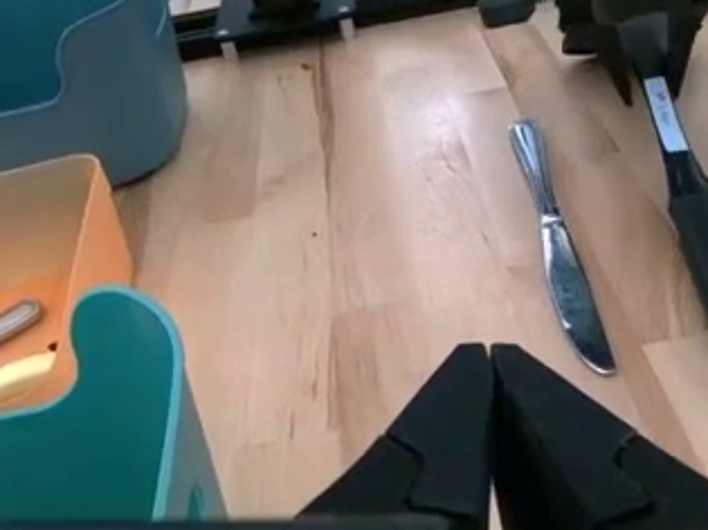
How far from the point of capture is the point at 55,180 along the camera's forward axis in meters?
0.424

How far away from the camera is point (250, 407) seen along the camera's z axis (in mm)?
347

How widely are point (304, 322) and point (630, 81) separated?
27.1cm

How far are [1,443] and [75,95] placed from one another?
0.269m

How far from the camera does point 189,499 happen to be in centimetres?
18.7

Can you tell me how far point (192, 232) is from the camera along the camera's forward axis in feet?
1.544

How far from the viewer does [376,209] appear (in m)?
0.450

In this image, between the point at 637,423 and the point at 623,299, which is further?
the point at 623,299

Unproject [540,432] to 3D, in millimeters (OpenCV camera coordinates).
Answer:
(19, 17, 74)

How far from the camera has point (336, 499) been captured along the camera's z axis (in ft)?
0.209

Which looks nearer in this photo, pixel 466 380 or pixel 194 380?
pixel 466 380

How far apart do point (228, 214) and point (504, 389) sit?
407 mm

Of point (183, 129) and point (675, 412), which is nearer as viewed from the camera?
point (675, 412)

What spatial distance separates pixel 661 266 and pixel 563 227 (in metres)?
0.059

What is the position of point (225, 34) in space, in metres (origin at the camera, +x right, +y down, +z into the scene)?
(-0.114, -0.208, 0.667)

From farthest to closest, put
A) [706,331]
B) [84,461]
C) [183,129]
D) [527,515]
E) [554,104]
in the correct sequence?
[183,129] > [554,104] > [706,331] > [84,461] > [527,515]

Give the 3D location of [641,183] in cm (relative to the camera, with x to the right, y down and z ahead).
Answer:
(17.2, -4.9, 41.9)

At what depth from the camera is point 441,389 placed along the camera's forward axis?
3.45 inches

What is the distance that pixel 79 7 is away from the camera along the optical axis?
579 millimetres

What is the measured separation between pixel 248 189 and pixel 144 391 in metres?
0.270

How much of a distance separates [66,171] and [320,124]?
0.193 m

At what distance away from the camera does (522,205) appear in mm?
425

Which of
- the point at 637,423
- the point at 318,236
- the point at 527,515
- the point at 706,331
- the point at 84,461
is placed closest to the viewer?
the point at 527,515
